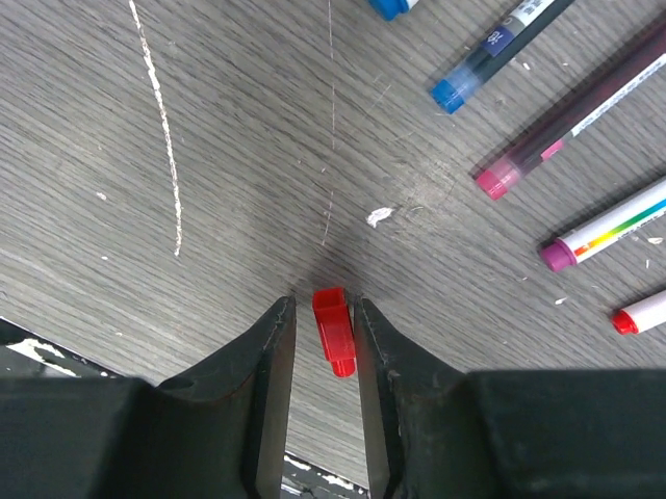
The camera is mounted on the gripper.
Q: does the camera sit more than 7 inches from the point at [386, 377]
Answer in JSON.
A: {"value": false}
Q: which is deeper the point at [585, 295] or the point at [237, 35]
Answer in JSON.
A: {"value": "point at [585, 295]"}
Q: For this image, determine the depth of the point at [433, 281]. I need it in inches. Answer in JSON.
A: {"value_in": 5.9}
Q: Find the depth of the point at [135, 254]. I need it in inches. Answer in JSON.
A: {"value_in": 5.7}
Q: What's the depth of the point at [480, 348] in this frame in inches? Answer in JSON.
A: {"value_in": 6.5}
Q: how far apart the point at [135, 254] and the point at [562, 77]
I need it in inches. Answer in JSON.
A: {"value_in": 5.9}
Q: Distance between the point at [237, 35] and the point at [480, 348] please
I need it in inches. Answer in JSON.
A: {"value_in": 5.6}
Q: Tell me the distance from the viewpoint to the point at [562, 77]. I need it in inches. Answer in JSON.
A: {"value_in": 4.8}
